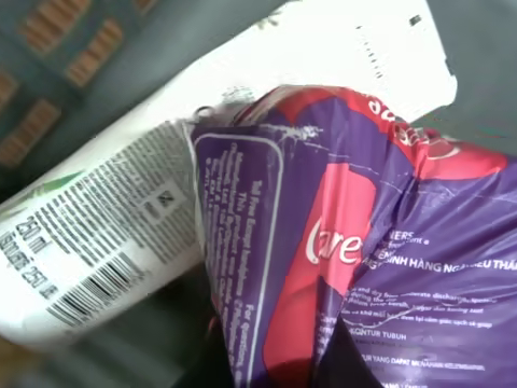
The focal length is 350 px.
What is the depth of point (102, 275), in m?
0.106
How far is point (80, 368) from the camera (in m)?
0.141
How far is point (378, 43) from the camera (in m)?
0.140
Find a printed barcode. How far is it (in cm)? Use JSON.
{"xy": [80, 305], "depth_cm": 10.5}
